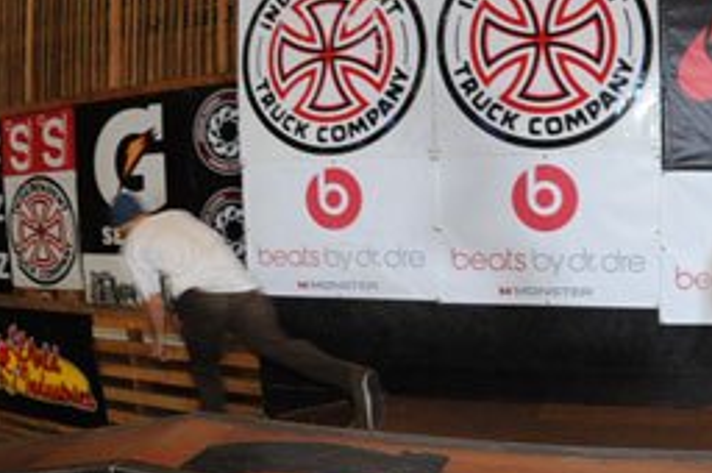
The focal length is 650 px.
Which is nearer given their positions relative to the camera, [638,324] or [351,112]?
[638,324]

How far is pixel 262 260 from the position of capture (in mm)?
4656

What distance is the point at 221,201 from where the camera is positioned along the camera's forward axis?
18.8 feet

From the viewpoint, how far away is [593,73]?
3.77m

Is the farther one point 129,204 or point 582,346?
point 129,204

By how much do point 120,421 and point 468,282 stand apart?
3.01 m

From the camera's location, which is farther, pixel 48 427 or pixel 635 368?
pixel 48 427

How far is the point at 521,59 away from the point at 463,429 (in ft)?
7.35

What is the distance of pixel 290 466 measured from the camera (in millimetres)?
2465

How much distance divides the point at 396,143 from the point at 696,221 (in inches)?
75.1

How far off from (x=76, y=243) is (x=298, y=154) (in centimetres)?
346

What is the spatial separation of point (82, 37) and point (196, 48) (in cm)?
161

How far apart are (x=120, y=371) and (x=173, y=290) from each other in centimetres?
194

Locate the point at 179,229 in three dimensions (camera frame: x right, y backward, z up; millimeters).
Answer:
(-937, -3885, 24)

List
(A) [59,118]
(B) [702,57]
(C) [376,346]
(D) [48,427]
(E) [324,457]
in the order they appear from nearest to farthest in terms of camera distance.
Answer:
(E) [324,457]
(B) [702,57]
(C) [376,346]
(D) [48,427]
(A) [59,118]

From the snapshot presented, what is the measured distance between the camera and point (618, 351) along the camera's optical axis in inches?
148

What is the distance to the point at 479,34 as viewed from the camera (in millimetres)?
4039

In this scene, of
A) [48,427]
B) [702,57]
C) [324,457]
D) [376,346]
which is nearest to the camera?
[324,457]

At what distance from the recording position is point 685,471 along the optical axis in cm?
208

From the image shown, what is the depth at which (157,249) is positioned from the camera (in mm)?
3862

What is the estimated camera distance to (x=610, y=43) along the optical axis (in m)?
3.75

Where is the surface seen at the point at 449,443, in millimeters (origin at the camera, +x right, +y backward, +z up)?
(385, -2502, -819)

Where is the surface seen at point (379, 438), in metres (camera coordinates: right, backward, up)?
(0.12, -2.65, -0.83)
